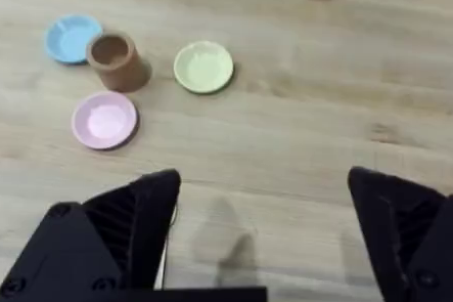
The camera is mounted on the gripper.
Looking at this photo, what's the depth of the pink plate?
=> 476 mm
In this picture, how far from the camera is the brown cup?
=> 493 mm
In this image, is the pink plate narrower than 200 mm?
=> yes
